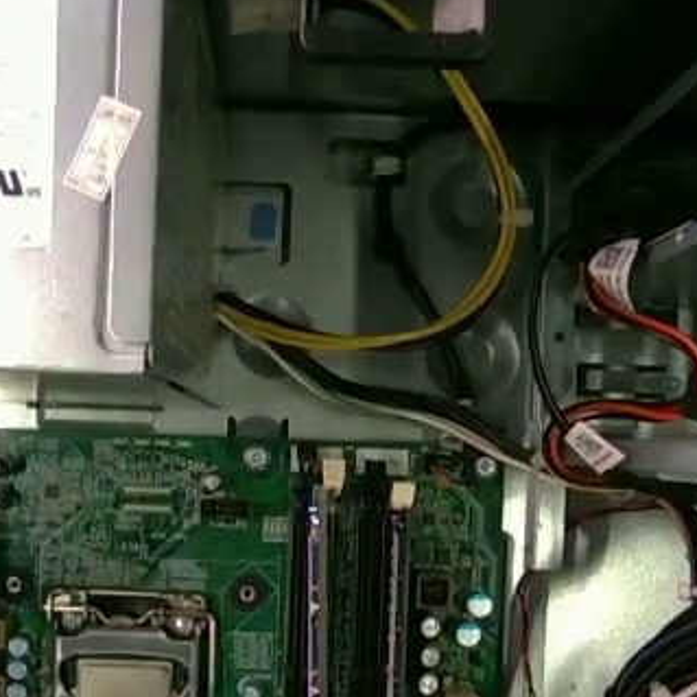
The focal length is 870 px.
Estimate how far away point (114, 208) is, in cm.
13.3
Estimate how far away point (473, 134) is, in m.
0.282
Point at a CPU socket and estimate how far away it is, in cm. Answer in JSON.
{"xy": [127, 652], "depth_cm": 27.2}
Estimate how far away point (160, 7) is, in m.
0.133
